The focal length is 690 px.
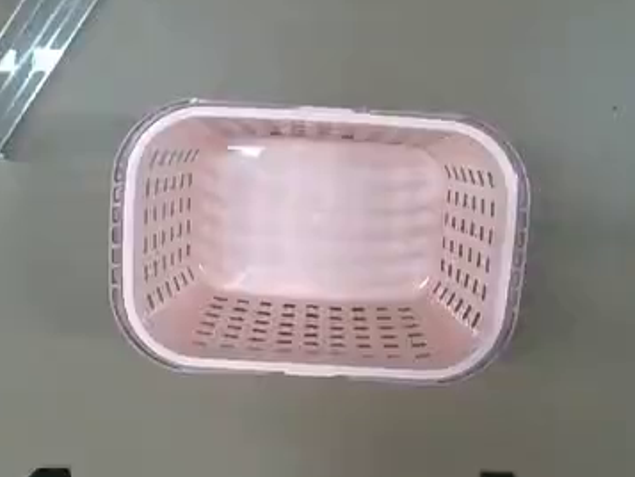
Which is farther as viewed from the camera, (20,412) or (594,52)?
(20,412)

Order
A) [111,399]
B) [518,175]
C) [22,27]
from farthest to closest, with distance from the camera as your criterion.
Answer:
1. [111,399]
2. [22,27]
3. [518,175]

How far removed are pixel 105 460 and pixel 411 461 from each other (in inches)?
12.49

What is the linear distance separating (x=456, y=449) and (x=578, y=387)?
0.14 metres

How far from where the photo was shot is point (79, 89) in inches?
25.74

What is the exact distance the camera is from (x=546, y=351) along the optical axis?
694mm

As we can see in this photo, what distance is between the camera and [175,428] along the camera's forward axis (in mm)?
703

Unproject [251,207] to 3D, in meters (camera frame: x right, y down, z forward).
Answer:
(-0.063, -0.030, 0.666)

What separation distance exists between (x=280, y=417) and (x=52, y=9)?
1.475 ft

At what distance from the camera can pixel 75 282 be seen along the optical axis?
681 mm

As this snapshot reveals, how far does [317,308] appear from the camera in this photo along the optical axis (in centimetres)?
65.5

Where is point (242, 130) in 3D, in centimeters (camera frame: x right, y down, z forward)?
(-6.5, -9.3, 60.0)

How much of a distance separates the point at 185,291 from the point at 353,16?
0.971 ft

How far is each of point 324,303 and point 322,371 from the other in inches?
5.81

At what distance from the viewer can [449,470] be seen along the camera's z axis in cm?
71.2

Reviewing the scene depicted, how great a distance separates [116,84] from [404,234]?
308mm

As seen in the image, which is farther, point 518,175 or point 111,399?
point 111,399

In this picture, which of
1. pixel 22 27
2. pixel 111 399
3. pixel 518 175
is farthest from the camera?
pixel 111 399

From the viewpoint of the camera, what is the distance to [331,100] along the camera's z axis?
65.7 centimetres

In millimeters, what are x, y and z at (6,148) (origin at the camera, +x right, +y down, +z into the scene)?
(-298, -86, 661)

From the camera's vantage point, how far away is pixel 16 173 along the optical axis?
2.181 ft

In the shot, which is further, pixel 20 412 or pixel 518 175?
pixel 20 412

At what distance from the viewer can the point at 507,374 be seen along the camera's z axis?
0.70 meters
